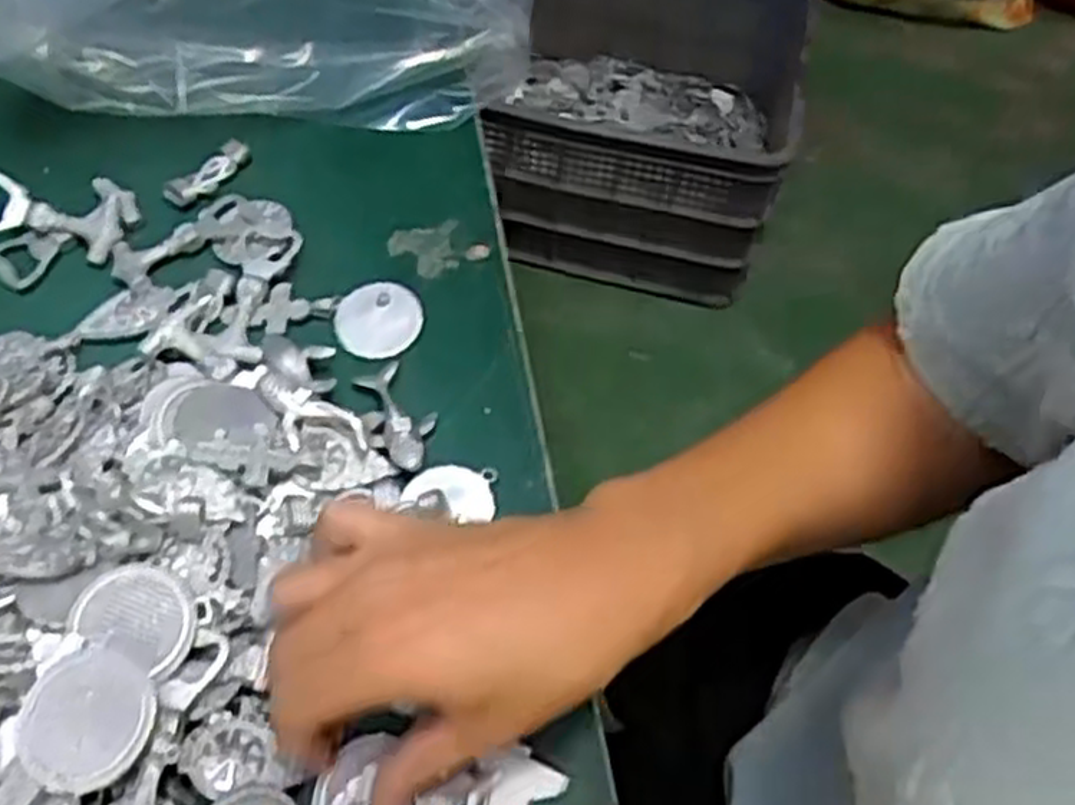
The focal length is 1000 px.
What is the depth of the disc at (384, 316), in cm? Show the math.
Endpoints: (332, 320), (424, 320)
True size ≈ 4.0 cm
Size in pixels = 424 - 332 = 92 px
Distance = focal length * true size / size in pixels = 1000 * 4.0 / 92 = 43.5 cm
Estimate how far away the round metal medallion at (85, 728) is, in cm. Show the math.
Endpoints: (85, 645), (85, 794)
True size ≈ 4.5 cm
Size in pixels = 794 - 645 = 149 px
Distance = focal length * true size / size in pixels = 1000 * 4.5 / 149 = 30.2 cm
